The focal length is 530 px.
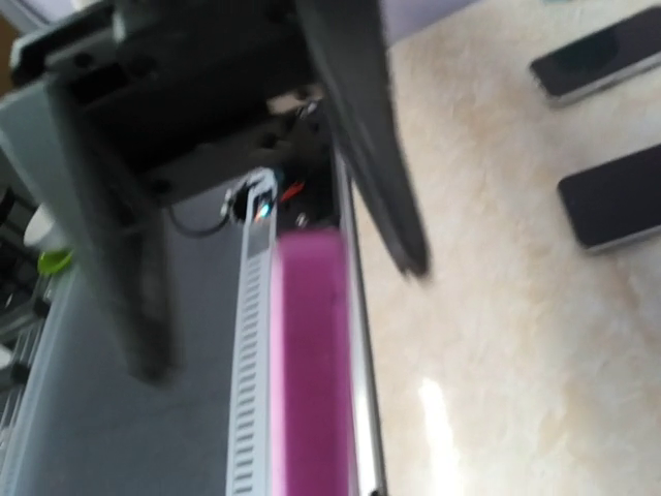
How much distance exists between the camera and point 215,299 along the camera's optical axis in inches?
20.97

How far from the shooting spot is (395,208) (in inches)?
4.23

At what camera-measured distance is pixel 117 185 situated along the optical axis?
0.14 m

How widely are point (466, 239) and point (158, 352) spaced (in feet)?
1.08

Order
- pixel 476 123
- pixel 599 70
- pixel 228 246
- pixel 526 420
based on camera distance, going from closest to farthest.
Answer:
pixel 526 420
pixel 599 70
pixel 476 123
pixel 228 246

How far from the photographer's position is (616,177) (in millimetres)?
352

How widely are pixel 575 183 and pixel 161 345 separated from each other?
1.117 feet

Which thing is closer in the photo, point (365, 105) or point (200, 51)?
point (365, 105)

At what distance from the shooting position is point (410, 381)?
362 millimetres

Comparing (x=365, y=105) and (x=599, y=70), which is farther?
(x=599, y=70)

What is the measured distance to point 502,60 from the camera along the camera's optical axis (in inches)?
20.16

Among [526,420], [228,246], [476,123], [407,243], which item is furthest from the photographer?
[228,246]

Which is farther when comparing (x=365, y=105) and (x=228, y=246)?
(x=228, y=246)

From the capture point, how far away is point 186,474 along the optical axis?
1.371 feet

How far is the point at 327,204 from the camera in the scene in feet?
1.68

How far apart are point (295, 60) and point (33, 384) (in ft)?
2.17

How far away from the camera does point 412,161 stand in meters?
0.50

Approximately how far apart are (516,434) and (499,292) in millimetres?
104

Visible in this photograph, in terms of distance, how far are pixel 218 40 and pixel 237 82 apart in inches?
0.75

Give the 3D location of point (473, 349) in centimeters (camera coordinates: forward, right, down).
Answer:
(35.0, 10.1, 6.9)

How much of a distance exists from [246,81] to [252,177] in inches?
19.25

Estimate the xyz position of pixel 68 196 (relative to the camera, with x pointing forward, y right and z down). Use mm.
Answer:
(111, -58, -12)

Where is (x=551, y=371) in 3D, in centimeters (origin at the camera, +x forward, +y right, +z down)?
(31.1, 14.1, 7.7)
